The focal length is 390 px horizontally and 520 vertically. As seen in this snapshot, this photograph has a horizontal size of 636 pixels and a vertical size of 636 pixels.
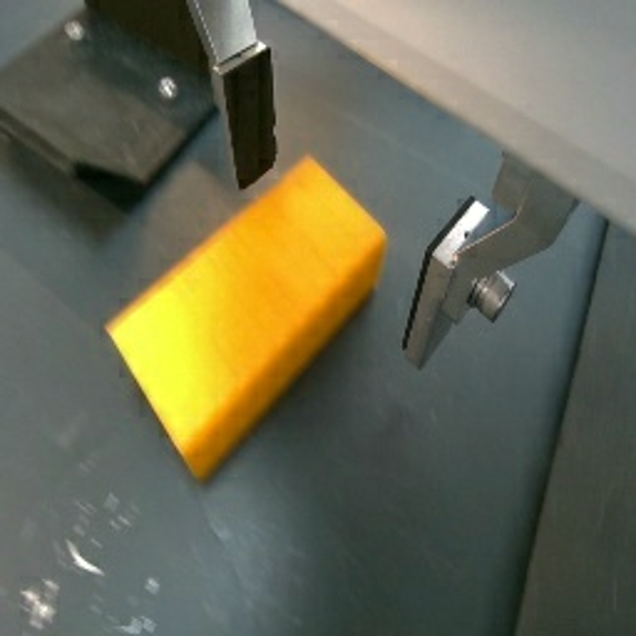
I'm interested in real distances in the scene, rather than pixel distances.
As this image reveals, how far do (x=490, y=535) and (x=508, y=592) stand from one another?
0.047 feet

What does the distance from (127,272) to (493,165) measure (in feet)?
0.65

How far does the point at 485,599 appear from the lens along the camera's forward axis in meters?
0.13

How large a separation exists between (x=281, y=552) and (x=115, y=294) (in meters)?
0.11

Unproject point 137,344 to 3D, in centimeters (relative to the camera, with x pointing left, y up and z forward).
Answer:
(6.0, -0.7, 13.4)

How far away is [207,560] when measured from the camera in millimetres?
134

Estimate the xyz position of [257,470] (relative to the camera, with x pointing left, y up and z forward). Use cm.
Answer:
(2.0, -4.4, 14.7)

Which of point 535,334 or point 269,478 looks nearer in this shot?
point 269,478

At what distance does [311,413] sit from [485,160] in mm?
152

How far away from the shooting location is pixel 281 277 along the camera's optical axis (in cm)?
14.7

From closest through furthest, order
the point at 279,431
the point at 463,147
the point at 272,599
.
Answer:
the point at 272,599
the point at 279,431
the point at 463,147

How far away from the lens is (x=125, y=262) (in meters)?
0.18

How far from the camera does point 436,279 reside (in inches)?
4.60

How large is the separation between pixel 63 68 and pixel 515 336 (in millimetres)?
272

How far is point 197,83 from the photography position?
226 millimetres

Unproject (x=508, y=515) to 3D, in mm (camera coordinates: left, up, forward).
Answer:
(-74, -55, 143)

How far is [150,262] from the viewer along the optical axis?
0.18m

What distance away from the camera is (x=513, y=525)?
0.466ft

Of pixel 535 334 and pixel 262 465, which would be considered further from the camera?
pixel 535 334

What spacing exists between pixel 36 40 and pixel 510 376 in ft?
1.03

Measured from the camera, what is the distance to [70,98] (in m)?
0.22

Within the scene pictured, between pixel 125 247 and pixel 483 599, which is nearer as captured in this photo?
pixel 483 599

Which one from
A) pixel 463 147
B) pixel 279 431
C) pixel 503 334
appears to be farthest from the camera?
pixel 463 147
